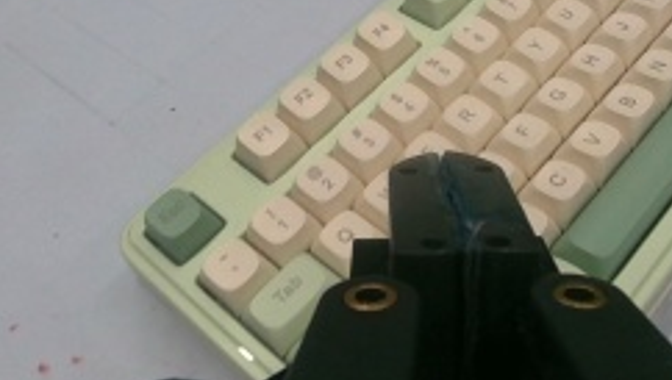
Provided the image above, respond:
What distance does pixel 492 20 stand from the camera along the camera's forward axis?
0.704 ft

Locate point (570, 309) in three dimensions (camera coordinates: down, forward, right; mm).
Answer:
(15, 72, 30)

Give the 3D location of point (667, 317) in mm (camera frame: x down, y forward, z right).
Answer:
(38, 168, 100)

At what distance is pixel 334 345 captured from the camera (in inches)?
2.72

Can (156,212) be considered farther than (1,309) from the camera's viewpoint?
No

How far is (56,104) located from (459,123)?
7.89 inches

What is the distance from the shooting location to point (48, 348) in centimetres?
21.8

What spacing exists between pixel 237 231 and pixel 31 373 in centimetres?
9.1

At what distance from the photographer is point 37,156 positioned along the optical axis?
28.2 centimetres

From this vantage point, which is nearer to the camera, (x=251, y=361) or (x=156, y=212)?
(x=251, y=361)

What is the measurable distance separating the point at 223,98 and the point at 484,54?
0.397ft

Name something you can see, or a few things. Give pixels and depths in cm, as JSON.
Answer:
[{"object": "Tab key", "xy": [284, 295], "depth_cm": 16.9}]

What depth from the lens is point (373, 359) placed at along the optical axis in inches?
2.62

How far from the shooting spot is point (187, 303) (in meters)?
0.183

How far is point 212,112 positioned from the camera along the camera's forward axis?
0.272 meters

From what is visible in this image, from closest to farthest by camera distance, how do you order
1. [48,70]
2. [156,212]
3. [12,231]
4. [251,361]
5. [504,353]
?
[504,353]
[251,361]
[156,212]
[12,231]
[48,70]

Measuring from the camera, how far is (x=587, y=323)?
70mm
